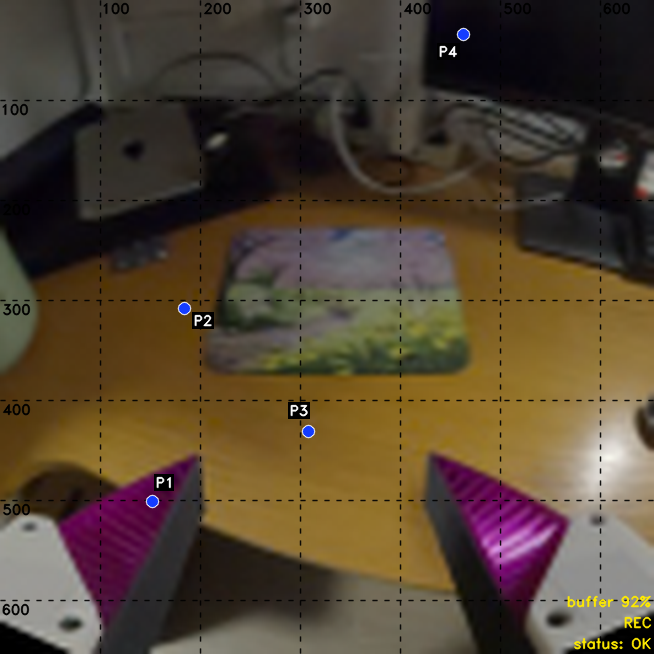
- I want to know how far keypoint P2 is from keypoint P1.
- 40.9 centimetres
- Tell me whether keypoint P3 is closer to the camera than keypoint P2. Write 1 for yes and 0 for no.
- 1
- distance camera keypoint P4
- 40.8 centimetres
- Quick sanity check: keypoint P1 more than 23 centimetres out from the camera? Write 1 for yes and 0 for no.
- 0
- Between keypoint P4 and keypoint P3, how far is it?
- 43.0 centimetres
